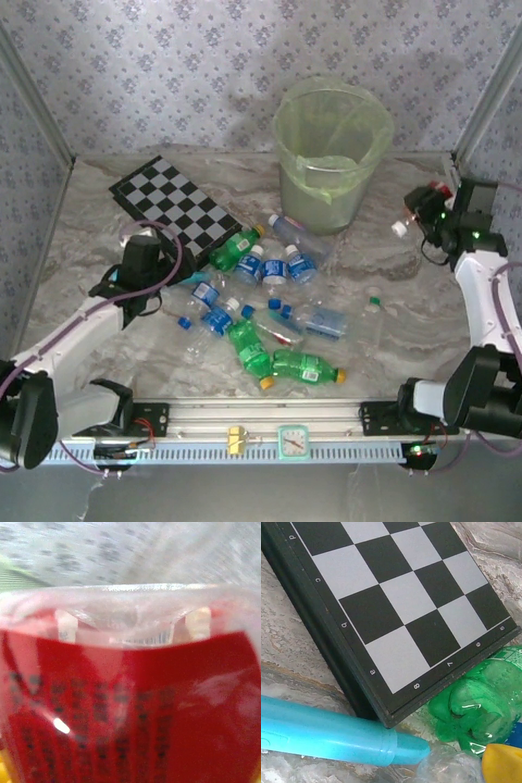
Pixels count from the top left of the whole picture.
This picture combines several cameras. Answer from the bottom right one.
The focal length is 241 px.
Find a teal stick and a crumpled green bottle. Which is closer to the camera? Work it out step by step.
Teal stick: pixel (293, 727), depth ≈ 15.1 cm
Crumpled green bottle: pixel (482, 699), depth ≈ 17.2 cm
Compare the depths: 15.1 < 17.2
Closer to the camera: teal stick
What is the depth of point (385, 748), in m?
0.169
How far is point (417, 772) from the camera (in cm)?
17.4
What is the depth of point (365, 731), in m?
0.169
